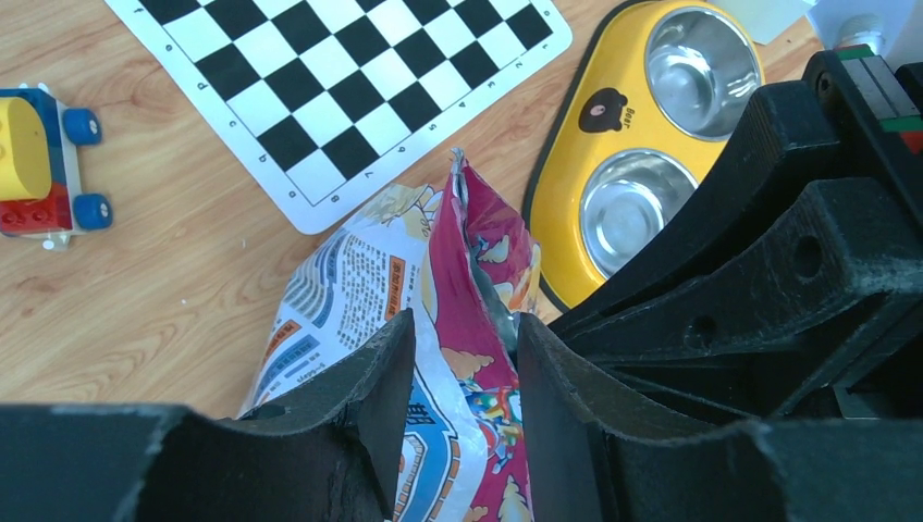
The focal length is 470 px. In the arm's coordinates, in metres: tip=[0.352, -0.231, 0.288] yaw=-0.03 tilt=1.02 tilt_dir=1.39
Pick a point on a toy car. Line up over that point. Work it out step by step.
Toy car: at (49, 212)
Where the gripper would land: (459, 320)
Error right in the picture ~ -0.235 m
Error up in the picture ~ 0.069 m
Picture right, in the arm's axes = (cos(yaw), sin(yaw)) = (cos(-0.03), sin(-0.03)) = (1.000, -0.030)
Picture up, in the arm's axes = (-sin(yaw), cos(yaw)) = (0.030, 1.000)
Move = error right * picture right + error up * picture up = -0.235 * (1.000, -0.030) + 0.069 * (0.030, 1.000) = (-0.233, 0.076) m
Goal = tip + move = (0.352, -0.231) + (-0.233, 0.076) = (0.119, -0.155) m
Distance to move = sqrt((-0.233)**2 + 0.076**2) = 0.245 m
Lined up to begin with (within 0.02 m)? 0.245 >= 0.02, so no
